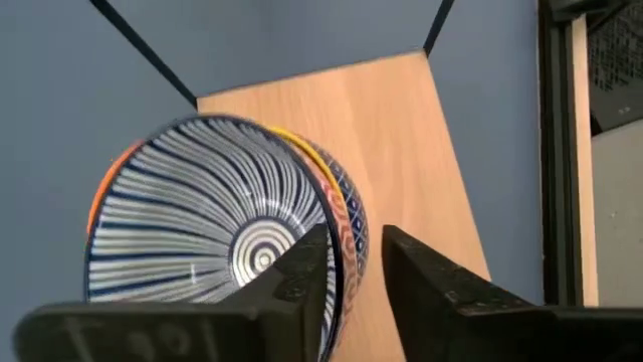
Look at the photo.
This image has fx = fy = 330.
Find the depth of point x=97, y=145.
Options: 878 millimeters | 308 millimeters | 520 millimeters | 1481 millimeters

308 millimeters

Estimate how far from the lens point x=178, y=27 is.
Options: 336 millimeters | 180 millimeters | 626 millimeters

336 millimeters

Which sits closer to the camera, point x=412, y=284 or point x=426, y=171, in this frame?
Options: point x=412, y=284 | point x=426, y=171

point x=412, y=284

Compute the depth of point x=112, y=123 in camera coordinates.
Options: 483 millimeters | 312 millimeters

312 millimeters

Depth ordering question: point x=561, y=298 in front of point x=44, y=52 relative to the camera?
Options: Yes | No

Yes

